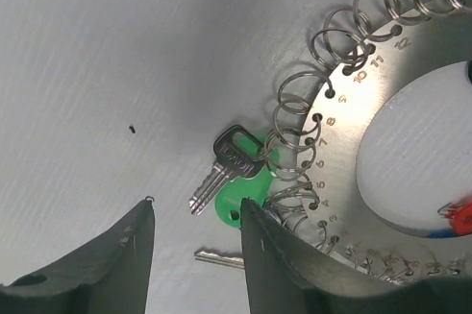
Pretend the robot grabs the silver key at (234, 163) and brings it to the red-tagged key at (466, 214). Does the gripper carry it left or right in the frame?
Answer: right
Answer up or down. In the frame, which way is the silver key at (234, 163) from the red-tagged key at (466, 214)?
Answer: up
